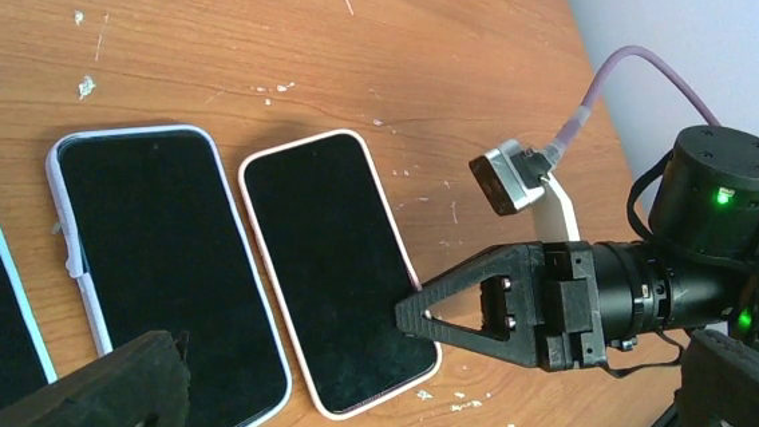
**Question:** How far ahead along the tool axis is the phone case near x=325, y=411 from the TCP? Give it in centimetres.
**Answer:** 12.2

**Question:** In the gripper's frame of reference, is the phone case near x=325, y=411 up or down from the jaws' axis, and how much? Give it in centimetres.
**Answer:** down 15.6

